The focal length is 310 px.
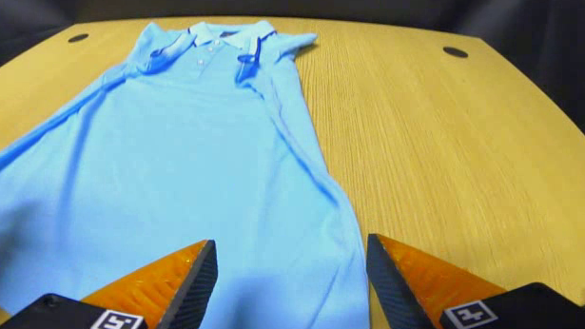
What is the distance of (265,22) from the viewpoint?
20.82 inches

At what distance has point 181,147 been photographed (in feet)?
0.952

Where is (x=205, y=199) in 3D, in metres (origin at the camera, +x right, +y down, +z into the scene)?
(-0.073, 0.035, 0.250)

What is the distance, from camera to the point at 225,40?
0.485 metres

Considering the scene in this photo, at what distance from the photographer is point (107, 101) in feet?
1.107

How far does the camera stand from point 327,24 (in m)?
0.583

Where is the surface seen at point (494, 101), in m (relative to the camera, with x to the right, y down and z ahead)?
(0.309, -0.095, 0.380)

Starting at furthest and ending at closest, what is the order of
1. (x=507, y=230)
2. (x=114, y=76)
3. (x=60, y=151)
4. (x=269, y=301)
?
1. (x=114, y=76)
2. (x=60, y=151)
3. (x=507, y=230)
4. (x=269, y=301)

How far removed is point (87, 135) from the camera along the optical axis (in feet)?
0.949

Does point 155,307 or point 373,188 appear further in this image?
point 373,188

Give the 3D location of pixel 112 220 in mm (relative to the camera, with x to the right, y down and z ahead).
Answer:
(-151, 60, 223)

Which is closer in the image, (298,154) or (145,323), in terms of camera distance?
(145,323)

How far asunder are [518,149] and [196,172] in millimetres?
370

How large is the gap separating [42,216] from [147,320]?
0.225 meters

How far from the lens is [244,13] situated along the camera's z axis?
1.968 ft

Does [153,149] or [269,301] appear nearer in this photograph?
[269,301]

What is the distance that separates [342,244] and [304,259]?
3.1 cm

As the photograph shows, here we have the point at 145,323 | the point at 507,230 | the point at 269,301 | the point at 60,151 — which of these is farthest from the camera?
the point at 60,151

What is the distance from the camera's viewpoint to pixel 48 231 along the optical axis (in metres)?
0.199

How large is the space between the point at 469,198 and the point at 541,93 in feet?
1.243

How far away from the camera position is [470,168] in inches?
11.04

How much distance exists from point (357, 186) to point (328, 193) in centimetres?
2.9

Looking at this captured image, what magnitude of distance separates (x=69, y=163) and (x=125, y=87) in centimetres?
16.2
